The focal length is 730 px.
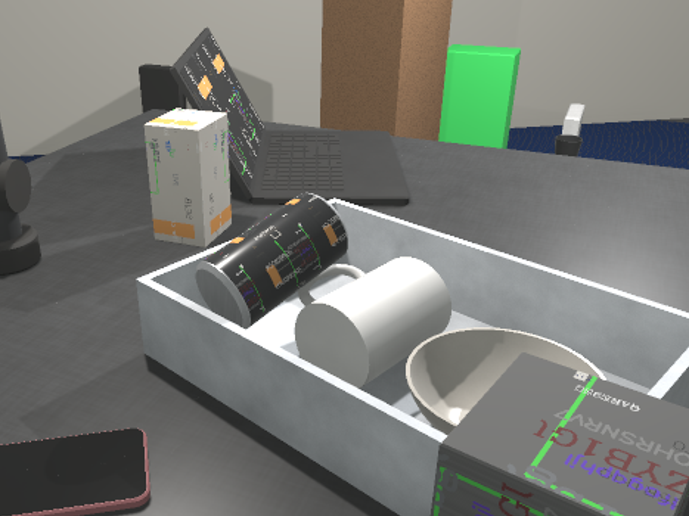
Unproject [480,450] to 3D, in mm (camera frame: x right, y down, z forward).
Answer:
(45, 64, 244)

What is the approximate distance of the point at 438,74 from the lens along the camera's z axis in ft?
7.730

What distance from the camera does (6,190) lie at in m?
0.722

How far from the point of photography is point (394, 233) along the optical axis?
2.421 feet

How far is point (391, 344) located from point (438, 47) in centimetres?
186.9

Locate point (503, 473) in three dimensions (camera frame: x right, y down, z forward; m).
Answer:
(0.050, 0.069, 0.235)

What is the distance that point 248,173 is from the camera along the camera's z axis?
992mm

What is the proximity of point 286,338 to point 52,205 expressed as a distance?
0.462 meters

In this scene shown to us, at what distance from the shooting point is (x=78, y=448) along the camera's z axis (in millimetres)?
506

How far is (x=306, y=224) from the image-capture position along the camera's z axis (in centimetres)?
59.7

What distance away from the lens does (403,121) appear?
2045mm

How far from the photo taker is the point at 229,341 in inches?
21.35

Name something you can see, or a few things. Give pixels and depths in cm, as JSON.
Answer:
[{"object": "laptop", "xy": [288, 154], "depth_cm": 112.2}, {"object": "phone", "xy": [27, 482], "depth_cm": 47.2}, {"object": "box", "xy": [189, 176], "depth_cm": 80.5}]

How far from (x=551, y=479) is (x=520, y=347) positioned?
37.7 cm
